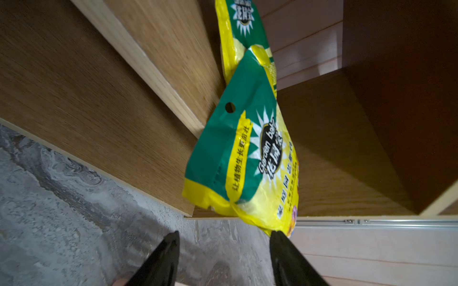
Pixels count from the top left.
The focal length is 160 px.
Prompt: Lateral offset direction of the fertilizer bag at (247, 153) relative to the TCP: left or right?
1. left 2. right
Response: 2

Prompt: wrist view, how much up or down to line the jaws with the fertilizer bag at (247, 153)?
1. down by 0.04 m 2. up by 0.04 m
Response: 2

Prompt: Along the gripper's pointing direction, would the fertilizer bag at (247, 153) lie beyond a 0.06 m advance?
1. Yes 2. No
Response: 2

